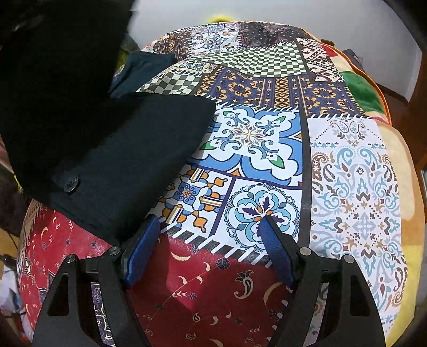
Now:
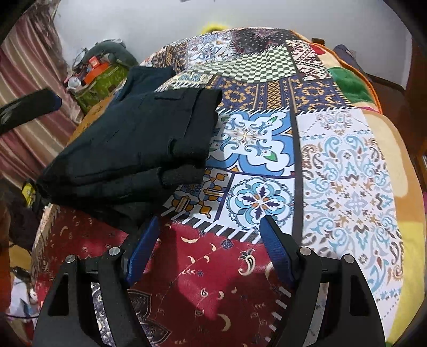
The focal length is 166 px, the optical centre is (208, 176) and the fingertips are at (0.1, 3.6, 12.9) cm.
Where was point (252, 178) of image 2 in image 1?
[255, 185]
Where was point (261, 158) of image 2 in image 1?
[266, 163]
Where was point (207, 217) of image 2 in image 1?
[201, 231]
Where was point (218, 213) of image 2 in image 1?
[214, 227]
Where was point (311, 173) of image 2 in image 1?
[321, 185]
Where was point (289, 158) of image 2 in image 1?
[298, 166]
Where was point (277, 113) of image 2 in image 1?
[285, 113]
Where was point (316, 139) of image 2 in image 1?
[328, 148]
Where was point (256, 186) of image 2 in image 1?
[259, 196]
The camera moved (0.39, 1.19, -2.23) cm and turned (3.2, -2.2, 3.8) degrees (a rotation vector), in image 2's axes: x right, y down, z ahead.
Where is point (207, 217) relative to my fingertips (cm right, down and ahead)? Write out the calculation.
Same point in image 1: (201, 231)
Lens distortion: small
Without the rotation = (201, 231) rotated by (-3.2, 2.2, -3.8) degrees = (211, 242)
Shift in y = 242 - 217 = 25 px
Pixels from centre = 242 - 176 = 66 px
Depth = (focal length * move down - pixels from centre * move ahead) / shift = (166 * 1.19 - 66 * (-2.23)) / 25 = (197.54 - (-147.18)) / 25 = 344.72 / 25 = 13.8 cm
Right of the camera = (x - centre x) * depth / focal length = (207 - 208) * 13.8 / 166 = -0.1 cm
Down from the camera = (y - centre y) * depth / focal length = (217 - 176) * 13.8 / 166 = 3.4 cm
Offset = (right, down, depth) - fingertips = (-0.1, 3.4, 13.8) - (0.1, 3.6, 12.9) = (-0.2, -0.2, 0.9) cm
Is that point where the fingertips would close? maybe
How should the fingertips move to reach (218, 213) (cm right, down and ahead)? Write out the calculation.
Same point in image 1: (214, 227)
Lens distortion: small
Without the rotation = (214, 227) rotated by (-3.2, 2.2, -3.8) degrees = (224, 237)
Shift in y = 237 - 213 = 24 px
Pixels from centre = 237 - 176 = 61 px
Depth = (focal length * move down - pixels from centre * move ahead) / shift = (166 * 1.19 - 61 * (-2.23)) / 24 = (197.54 - (-136.03)) / 24 = 333.57 / 24 = 13.9 cm
Right of the camera = (x - centre x) * depth / focal length = (218 - 208) * 13.9 / 166 = 0.8 cm
Down from the camera = (y - centre y) * depth / focal length = (213 - 176) * 13.9 / 166 = 3.1 cm
Offset = (right, down, depth) - fingertips = (0.8, 3.1, 13.9) - (0.1, 3.6, 12.9) = (0.7, -0.5, 1.0) cm
Is that point where the fingertips would close? maybe
